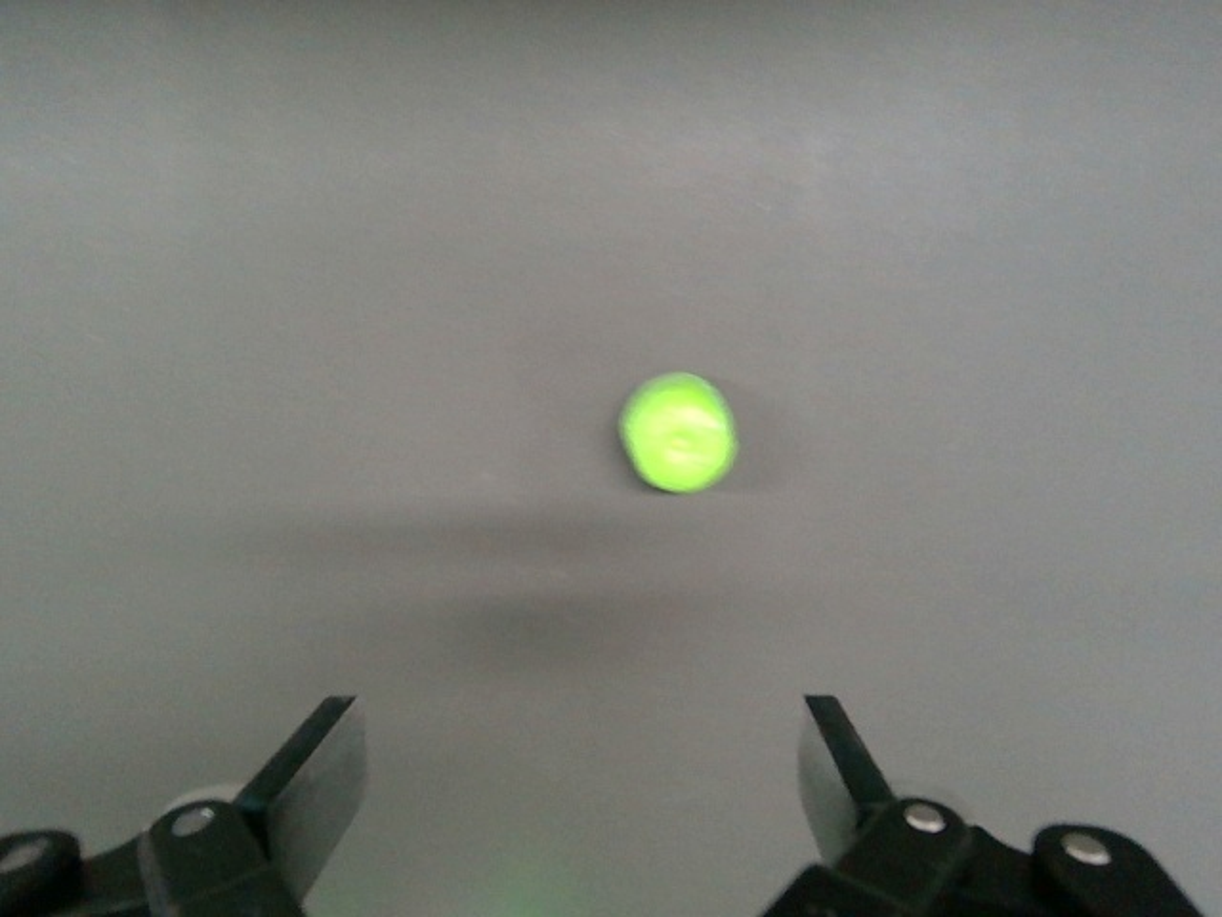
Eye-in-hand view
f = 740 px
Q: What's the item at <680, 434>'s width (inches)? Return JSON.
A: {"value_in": 2.8}
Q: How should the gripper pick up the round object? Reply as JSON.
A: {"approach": "from above", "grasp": "one jaw on each side", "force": "gentle"}
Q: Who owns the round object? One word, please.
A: Unknown
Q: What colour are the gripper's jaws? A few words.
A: Mostly black
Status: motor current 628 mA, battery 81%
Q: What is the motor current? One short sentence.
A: The motor current is 628 mA.
